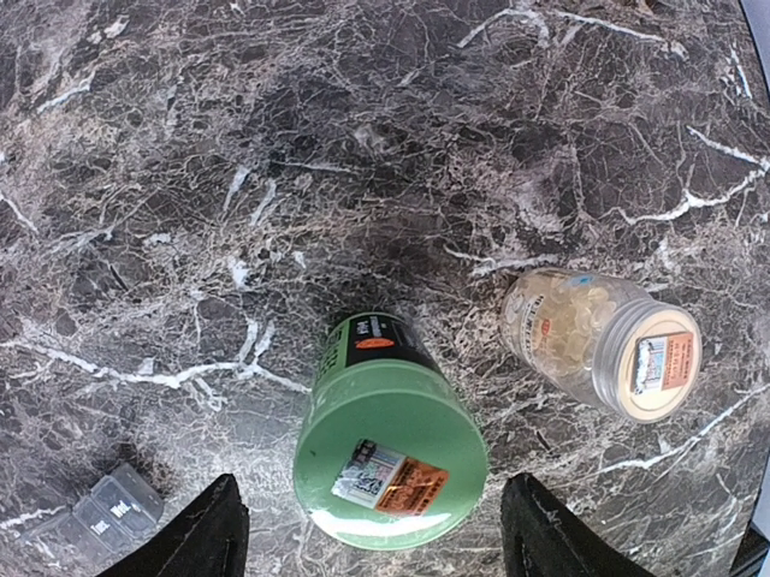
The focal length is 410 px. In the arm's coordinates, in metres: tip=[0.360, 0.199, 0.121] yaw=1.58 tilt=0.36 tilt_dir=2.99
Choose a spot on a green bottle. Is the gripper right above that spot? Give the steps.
Green bottle: pixel (391, 451)
Where the gripper would land: (374, 496)
Error right in the image ≈ 0.004 m
Error up in the image ≈ 0.013 m
Image right, in the arm's axes = (cos(yaw), sin(yaw)) = (cos(1.58), sin(1.58)) = (-0.009, 1.000)
Image up, in the arm's axes = (-sin(yaw), cos(yaw)) = (-1.000, -0.009)
Move = error right × image right + error up × image up = 0.004 × (-0.009, 1.000) + 0.013 × (-1.000, -0.009) = (-0.013, 0.004) m
Target = tip + move = (0.360, 0.199) + (-0.013, 0.004) = (0.347, 0.203) m
Distance to move = √((-0.013)² + 0.004²) = 0.014 m
Lined up (within 0.02 m)? 0.014 < 0.02, so yes
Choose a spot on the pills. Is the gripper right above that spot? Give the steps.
Pills: pixel (566, 315)
Where the gripper would land: (374, 496)
Error right in the image ≈ 0.071 m
Error up in the image ≈ 0.038 m
Image right, in the arm's axes = (cos(yaw), sin(yaw)) = (cos(1.58), sin(1.58)) = (-0.009, 1.000)
Image up, in the arm's axes = (-sin(yaw), cos(yaw)) = (-1.000, -0.009)
Move = error right × image right + error up × image up = 0.071 × (-0.009, 1.000) + 0.038 × (-1.000, -0.009) = (-0.039, 0.071) m
Target = tip + move = (0.360, 0.199) + (-0.039, 0.071) = (0.321, 0.270) m
Distance to move = √((-0.039)² + 0.071²) = 0.081 m
Lined up (within 0.02 m)? 0.081 ≥ 0.02, so no
